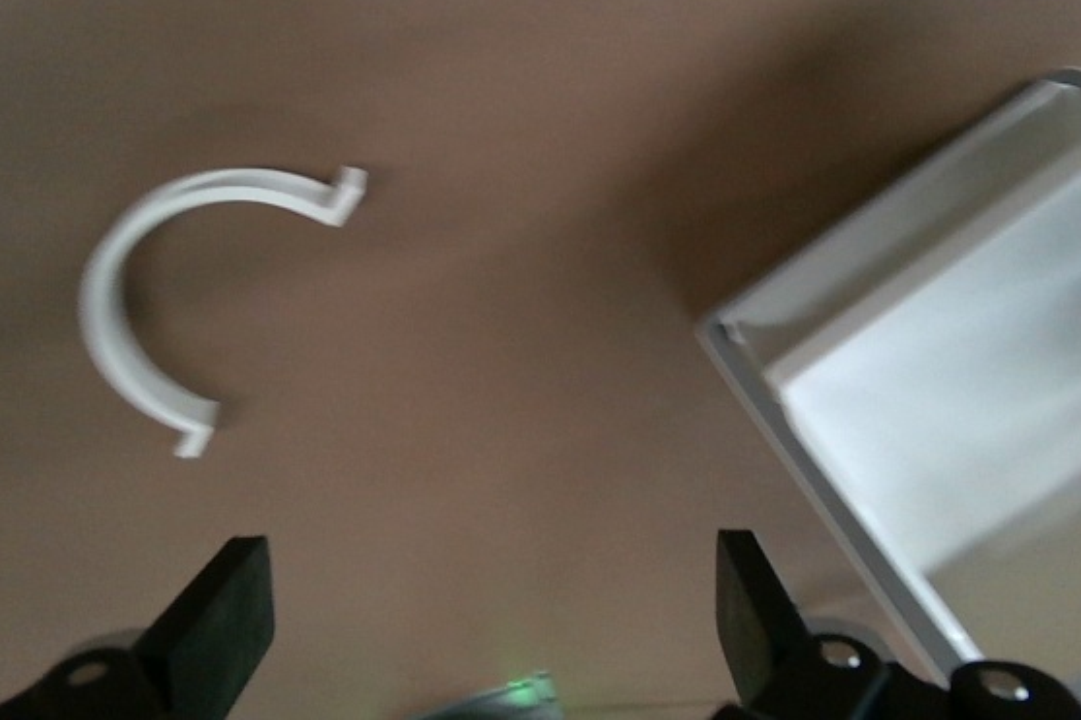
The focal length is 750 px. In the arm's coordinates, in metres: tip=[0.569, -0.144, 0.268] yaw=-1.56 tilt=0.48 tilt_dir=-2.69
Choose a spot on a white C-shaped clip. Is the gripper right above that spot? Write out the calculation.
White C-shaped clip: at (136, 379)
Going straight down, the gripper lands at: (411, 133)
Gap right in the picture ≈ -0.163 m
Gap up in the picture ≈ -0.118 m
Picture right, in the arm's axes = (cos(yaw), sin(yaw)) = (cos(-1.56), sin(-1.56)) = (0.011, -1.000)
Picture up, in the arm's axes = (-sin(yaw), cos(yaw)) = (1.000, 0.011)
Move = gap right × picture right + gap up × picture up = -0.163 × (0.011, -1.000) + (-0.118) × (1.000, 0.011) = (-0.120, 0.162) m
Goal = tip + move = (0.569, -0.144) + (-0.120, 0.162) = (0.449, 0.018) m
Distance to move = √((-0.120)² + 0.162²) = 0.202 m
Lined up (within 0.02 m)? 0.202 ≥ 0.02, so no
